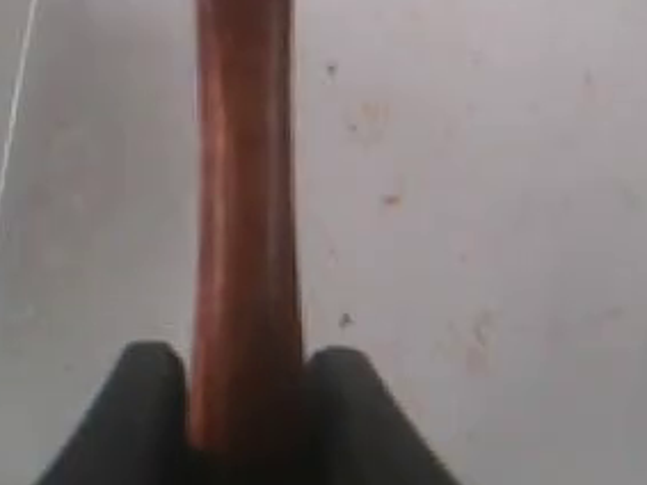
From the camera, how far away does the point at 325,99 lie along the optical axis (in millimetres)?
246

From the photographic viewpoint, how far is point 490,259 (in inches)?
9.77

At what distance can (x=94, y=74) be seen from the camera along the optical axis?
24.6 centimetres

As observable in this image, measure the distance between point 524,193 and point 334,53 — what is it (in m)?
0.05

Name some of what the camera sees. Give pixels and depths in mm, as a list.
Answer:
- spoon (241, 92): 98 mm
- tray (542, 140): 247 mm

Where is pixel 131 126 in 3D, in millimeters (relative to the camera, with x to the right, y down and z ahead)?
(-43, -26, 247)

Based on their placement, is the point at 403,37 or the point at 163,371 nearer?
the point at 163,371

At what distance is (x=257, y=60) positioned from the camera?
3.86 inches

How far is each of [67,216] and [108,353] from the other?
32 millimetres

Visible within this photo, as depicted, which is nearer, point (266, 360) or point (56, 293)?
point (266, 360)

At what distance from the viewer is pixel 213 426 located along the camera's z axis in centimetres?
10.0

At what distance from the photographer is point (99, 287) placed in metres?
0.25

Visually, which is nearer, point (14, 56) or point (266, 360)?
point (266, 360)

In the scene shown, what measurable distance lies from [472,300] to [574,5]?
6.7 cm

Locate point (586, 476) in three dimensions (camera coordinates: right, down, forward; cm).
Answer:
(5.6, 5.0, 25.1)

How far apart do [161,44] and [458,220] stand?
7.6cm

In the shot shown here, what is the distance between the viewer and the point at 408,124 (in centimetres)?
24.7

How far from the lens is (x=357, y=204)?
248 mm
